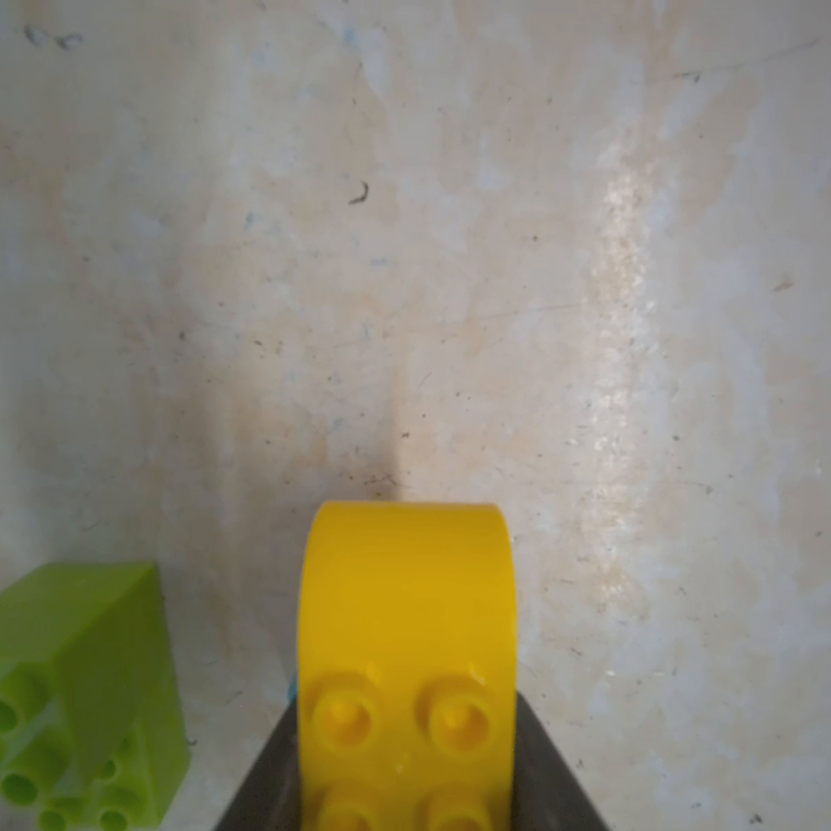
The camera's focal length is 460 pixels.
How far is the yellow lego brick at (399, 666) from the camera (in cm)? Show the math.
True size ≈ 3.1 cm
Edges: (298, 666), (515, 666)
Apparent size = 515 - 298 = 217 px
Distance = focal length * true size / apparent size = 460 * 3.1 / 217 = 6.6 cm
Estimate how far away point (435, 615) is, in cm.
6.6
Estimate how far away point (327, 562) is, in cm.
6.8
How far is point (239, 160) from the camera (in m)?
0.10
